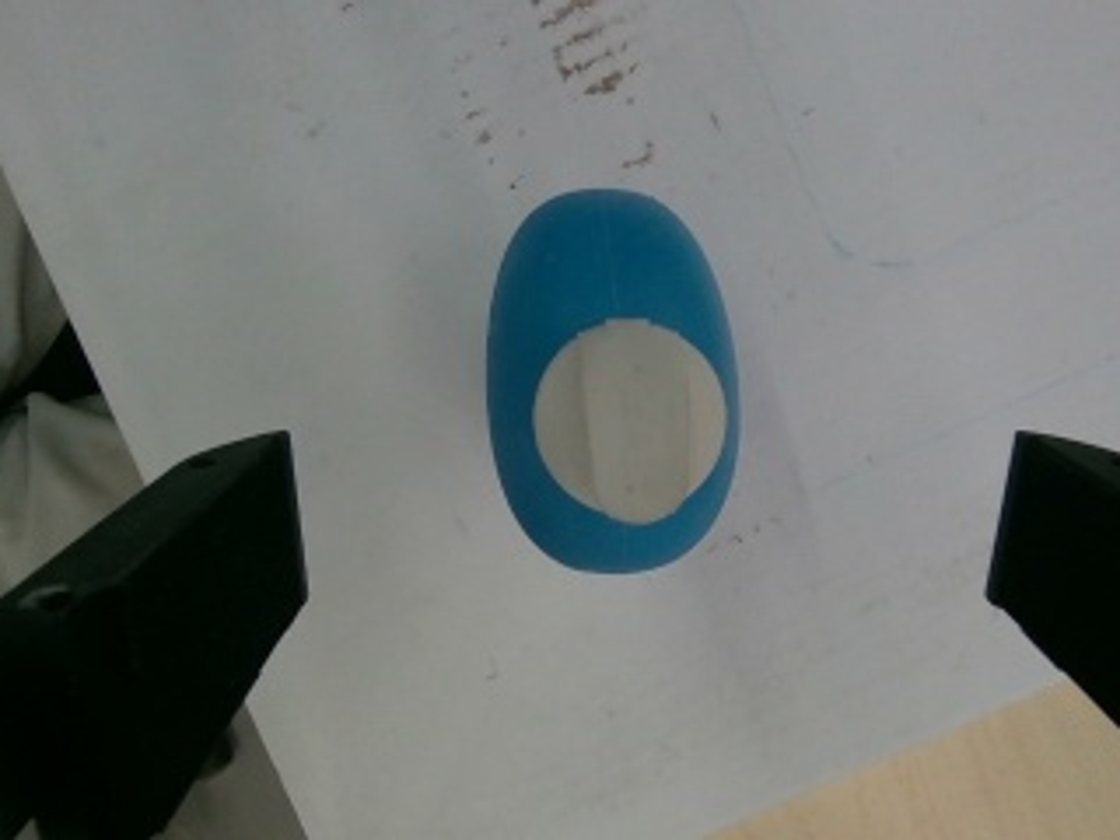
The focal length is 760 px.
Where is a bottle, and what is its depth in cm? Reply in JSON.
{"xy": [614, 379], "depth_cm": 12.6}
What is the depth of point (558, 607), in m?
0.321
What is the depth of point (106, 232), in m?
0.307
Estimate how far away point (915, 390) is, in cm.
32.3
